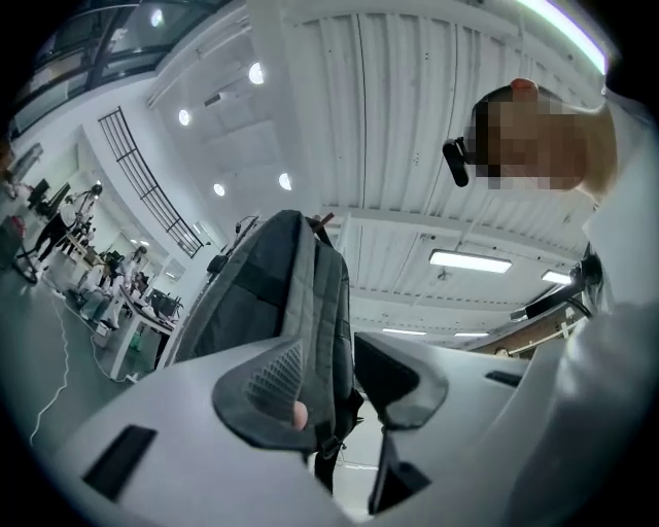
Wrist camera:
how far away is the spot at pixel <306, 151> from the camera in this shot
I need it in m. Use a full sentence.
The distance between the lens and the spot at pixel <306, 151> is 1.165 m.
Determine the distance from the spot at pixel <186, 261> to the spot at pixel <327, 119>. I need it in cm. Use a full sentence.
The distance from the spot at pixel <186, 261> to the spot at pixel <327, 119> is 599.5 cm.
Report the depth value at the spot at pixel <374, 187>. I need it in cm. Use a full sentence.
The spot at pixel <374, 187> sits 148.8 cm from the camera.
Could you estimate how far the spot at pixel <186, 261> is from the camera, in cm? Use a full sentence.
The spot at pixel <186, 261> sits 428.2 cm from the camera.
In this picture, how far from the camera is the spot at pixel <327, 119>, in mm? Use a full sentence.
Looking through the camera, the spot at pixel <327, 119> is about 1048 mm away.
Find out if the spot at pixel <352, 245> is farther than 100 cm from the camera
Yes
